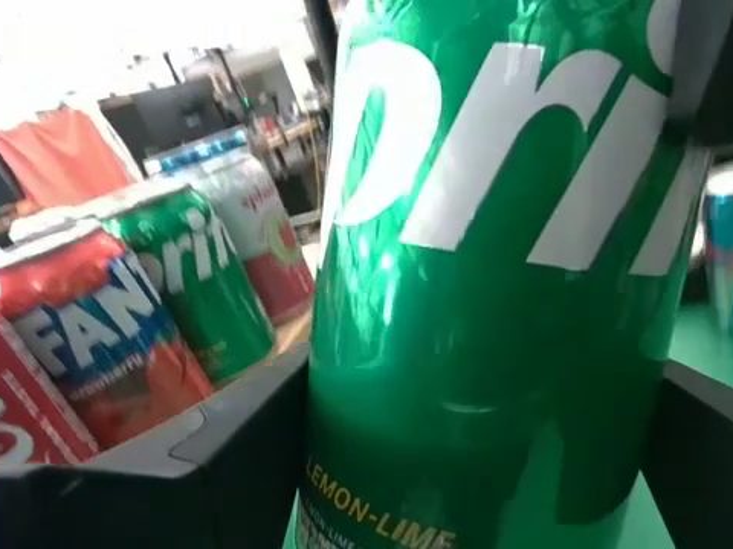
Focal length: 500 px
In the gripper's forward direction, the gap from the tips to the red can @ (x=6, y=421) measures 5 cm.
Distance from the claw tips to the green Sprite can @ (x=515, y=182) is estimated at 6 cm.
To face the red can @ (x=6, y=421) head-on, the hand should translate 15 cm left and 5 cm down.
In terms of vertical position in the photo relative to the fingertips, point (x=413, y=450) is further down.
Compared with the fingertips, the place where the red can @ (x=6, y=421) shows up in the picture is lower.
